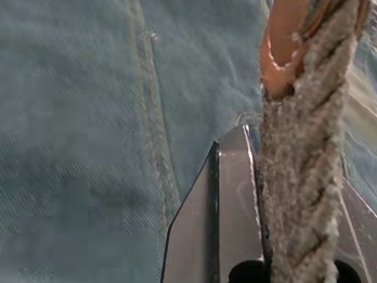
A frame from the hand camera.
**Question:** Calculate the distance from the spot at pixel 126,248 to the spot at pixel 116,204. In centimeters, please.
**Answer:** 1.6cm.

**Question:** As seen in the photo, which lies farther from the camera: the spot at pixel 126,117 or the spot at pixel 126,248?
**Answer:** The spot at pixel 126,117.

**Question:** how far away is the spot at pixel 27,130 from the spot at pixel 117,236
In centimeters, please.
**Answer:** 4.5cm.

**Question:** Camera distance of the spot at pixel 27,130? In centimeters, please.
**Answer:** 14.2cm.

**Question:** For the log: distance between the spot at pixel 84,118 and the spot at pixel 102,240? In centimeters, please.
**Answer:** 4.5cm.

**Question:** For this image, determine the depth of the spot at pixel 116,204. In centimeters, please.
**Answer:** 15.0cm.

